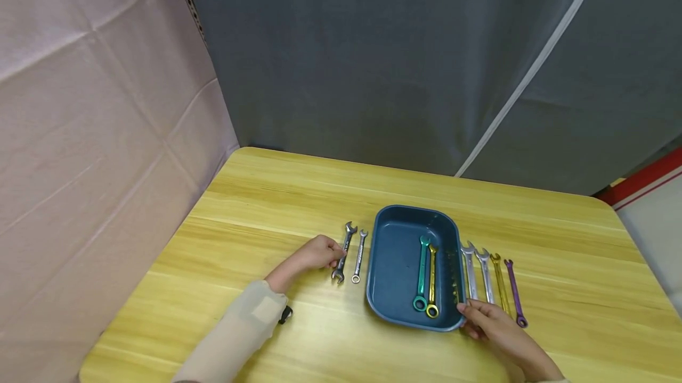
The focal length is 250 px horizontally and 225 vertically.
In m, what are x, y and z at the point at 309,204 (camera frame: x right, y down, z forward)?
(-0.076, 0.037, 0.590)

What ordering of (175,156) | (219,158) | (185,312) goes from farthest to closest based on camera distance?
(219,158), (175,156), (185,312)

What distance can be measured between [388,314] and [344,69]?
51.4 cm

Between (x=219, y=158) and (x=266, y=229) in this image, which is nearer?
(x=266, y=229)

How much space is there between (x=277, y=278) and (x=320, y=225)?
190mm

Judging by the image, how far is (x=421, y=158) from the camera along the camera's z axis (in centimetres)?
63.9

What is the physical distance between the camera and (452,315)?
443mm

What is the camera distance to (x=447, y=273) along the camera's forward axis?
1.595 ft

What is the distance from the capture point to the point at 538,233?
55.9 centimetres

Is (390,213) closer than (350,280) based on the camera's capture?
No

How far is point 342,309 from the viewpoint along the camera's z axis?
0.449m

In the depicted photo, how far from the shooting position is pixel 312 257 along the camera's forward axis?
0.417 metres

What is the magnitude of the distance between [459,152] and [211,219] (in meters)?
0.597

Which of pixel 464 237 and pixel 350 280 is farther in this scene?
pixel 464 237

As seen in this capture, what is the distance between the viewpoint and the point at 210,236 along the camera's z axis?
0.528 m

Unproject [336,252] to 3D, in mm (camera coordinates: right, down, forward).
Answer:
(-11, 129, 465)

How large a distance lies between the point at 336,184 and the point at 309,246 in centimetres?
22.9

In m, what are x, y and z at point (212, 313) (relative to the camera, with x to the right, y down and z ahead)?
(-0.229, 0.242, 0.440)

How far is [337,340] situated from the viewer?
16.34 inches

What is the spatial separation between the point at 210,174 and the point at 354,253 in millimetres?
453

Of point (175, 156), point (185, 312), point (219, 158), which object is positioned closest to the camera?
point (185, 312)

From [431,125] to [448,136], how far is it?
50 millimetres

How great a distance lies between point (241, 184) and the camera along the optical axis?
0.622 metres
